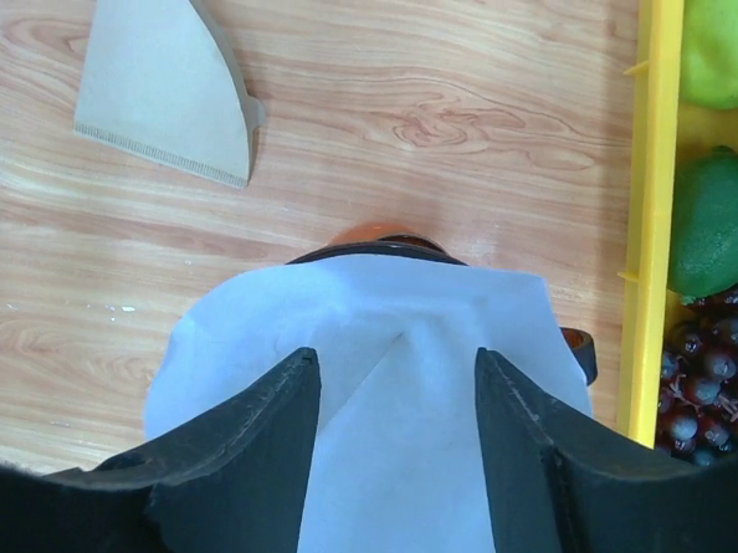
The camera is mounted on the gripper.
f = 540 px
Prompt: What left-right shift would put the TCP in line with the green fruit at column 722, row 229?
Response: 0.182 m right

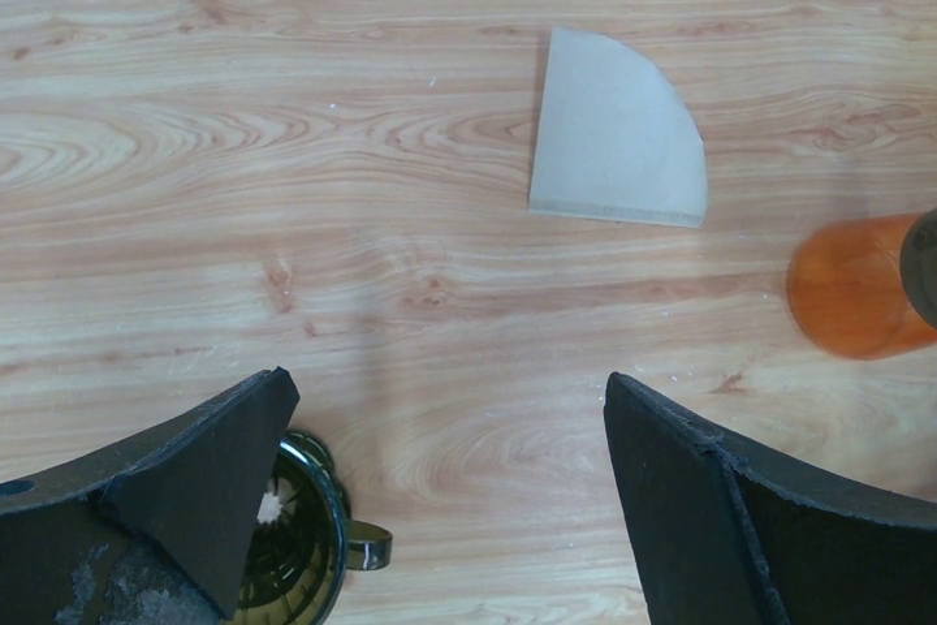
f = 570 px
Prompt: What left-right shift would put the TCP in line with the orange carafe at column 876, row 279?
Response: 0.234 m right

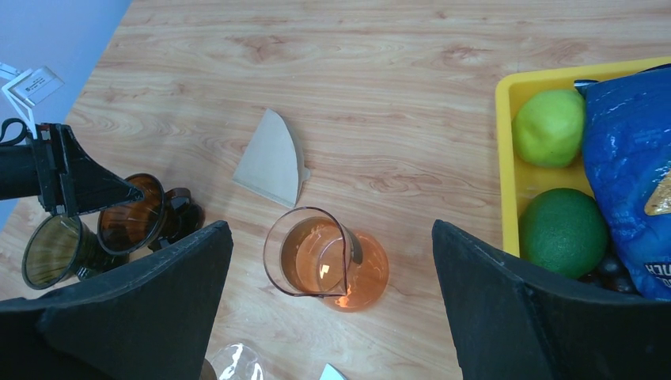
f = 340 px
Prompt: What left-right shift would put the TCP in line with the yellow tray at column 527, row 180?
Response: 0.205 m right

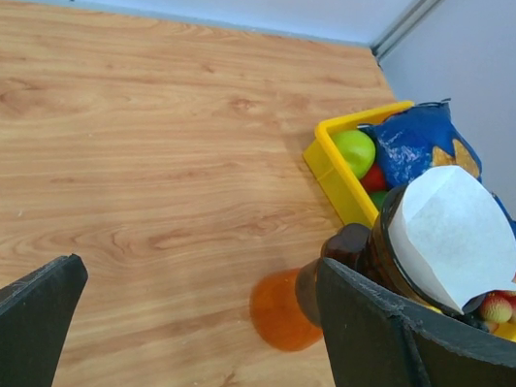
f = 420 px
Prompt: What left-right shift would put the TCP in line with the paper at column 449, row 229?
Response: 0.177 m right

